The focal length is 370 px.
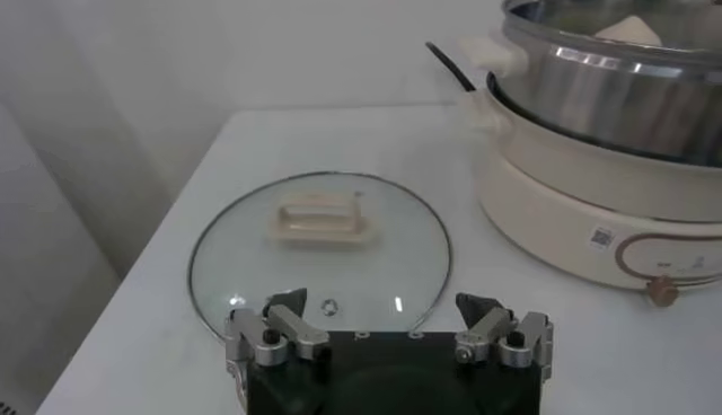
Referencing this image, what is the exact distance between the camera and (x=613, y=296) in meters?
0.355

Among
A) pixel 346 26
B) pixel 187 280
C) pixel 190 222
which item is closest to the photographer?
pixel 187 280

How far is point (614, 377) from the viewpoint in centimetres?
29.5

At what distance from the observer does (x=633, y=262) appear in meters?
0.325

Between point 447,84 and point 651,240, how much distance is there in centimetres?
44.6

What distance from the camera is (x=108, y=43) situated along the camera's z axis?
2.026 ft

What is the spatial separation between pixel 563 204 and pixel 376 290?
0.189 metres

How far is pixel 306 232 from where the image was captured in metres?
0.390

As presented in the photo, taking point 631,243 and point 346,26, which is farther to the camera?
point 346,26

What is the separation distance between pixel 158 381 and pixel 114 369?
45mm

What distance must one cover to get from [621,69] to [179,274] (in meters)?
0.432

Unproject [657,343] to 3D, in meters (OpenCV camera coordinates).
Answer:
(0.254, 0.116, 0.316)

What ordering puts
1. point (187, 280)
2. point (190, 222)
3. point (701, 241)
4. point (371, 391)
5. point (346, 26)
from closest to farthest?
point (371, 391) → point (701, 241) → point (187, 280) → point (190, 222) → point (346, 26)

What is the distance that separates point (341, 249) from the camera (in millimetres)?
404

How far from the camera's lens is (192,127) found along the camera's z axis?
0.714m

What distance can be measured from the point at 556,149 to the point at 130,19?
663 millimetres

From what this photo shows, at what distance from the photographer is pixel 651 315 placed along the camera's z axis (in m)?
0.337

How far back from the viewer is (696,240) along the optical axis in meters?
0.295

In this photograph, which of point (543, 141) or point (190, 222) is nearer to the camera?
point (543, 141)

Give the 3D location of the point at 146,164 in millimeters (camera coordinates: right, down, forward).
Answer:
(-448, -93, 761)

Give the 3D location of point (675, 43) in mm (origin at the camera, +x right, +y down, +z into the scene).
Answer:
(350, -185, 412)

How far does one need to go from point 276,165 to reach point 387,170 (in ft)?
0.536
